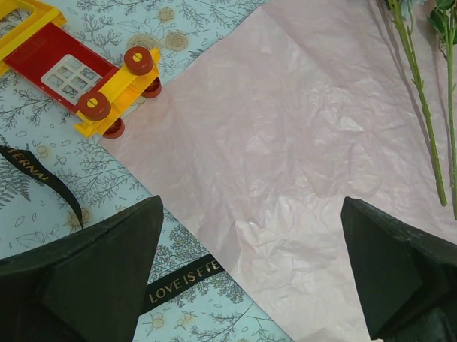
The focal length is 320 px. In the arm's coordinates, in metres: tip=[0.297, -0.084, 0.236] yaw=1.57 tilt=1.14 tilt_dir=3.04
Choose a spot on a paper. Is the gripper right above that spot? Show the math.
Paper: at (279, 131)
Where the gripper would land: (212, 230)
Error right in the picture ≈ 0.079 m
Error up in the picture ≈ 0.122 m
Picture right, in the arm's axes = (cos(yaw), sin(yaw)) = (cos(1.57), sin(1.57)) = (0.001, 1.000)
Picture up, in the arm's axes = (-sin(yaw), cos(yaw)) = (-1.000, 0.001)
Move = error right · picture right + error up · picture up = 0.079 · (0.001, 1.000) + 0.122 · (-1.000, 0.001) = (-0.122, 0.079) m
Target = tip + move = (0.297, -0.084) + (-0.122, 0.079) = (0.175, -0.005) m
Distance to move = √((-0.122)² + 0.079²) = 0.145 m
Lined up (within 0.02 m)? 0.145 ≥ 0.02, so no
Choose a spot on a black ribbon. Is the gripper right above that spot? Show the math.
Black ribbon: at (19, 157)
Where the gripper would land: (212, 230)
Error right in the picture ≈ -0.199 m
Error up in the picture ≈ 0.070 m
Picture right, in the arm's axes = (cos(yaw), sin(yaw)) = (cos(1.57), sin(1.57)) = (0.001, 1.000)
Picture up, in the arm's axes = (-sin(yaw), cos(yaw)) = (-1.000, 0.001)
Move = error right · picture right + error up · picture up = -0.199 · (0.001, 1.000) + 0.070 · (-1.000, 0.001) = (-0.070, -0.199) m
Target = tip + move = (0.297, -0.084) + (-0.070, -0.199) = (0.227, -0.283) m
Distance to move = √((-0.070)² + (-0.199)²) = 0.211 m
Lined up (within 0.02 m)? 0.211 ≥ 0.02, so no
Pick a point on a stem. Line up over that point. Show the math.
Stem: at (404, 30)
Where the gripper would land: (212, 230)
Error right in the picture ≈ 0.257 m
Error up in the picture ≈ 0.279 m
Picture right, in the arm's axes = (cos(yaw), sin(yaw)) = (cos(1.57), sin(1.57)) = (0.001, 1.000)
Picture up, in the arm's axes = (-sin(yaw), cos(yaw)) = (-1.000, 0.001)
Move = error right · picture right + error up · picture up = 0.257 · (0.001, 1.000) + 0.279 · (-1.000, 0.001) = (-0.279, 0.257) m
Target = tip + move = (0.297, -0.084) + (-0.279, 0.257) = (0.018, 0.173) m
Distance to move = √((-0.279)² + 0.257²) = 0.379 m
Lined up before moving (within 0.02 m)? 0.379 ≥ 0.02, so no
